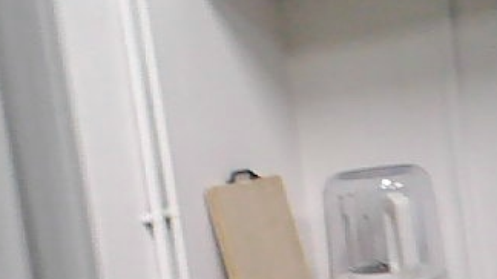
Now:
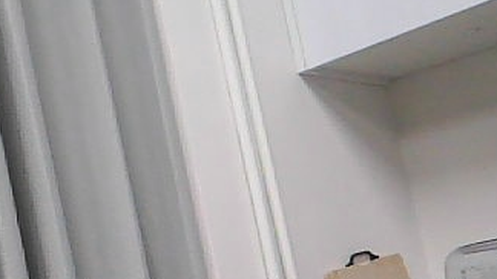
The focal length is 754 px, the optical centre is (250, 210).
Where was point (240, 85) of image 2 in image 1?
out of view
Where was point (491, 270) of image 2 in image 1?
[367, 198]
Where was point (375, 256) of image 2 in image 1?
[255, 176]
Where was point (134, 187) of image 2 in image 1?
[1, 76]
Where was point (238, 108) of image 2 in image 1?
[124, 1]
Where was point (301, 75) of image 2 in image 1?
out of view
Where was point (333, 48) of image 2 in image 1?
out of view
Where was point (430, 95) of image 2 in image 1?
[322, 15]
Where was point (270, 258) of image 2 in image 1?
[149, 168]
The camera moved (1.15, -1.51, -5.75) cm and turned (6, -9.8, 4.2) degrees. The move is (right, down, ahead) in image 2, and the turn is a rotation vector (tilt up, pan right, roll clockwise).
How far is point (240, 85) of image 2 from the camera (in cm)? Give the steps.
Match in image 1: out of view, so can't triangulate
Depth ≈ 120.2 cm
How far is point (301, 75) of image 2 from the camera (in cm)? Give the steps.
Match in image 1: out of view, so can't triangulate
Depth ≈ 138.4 cm
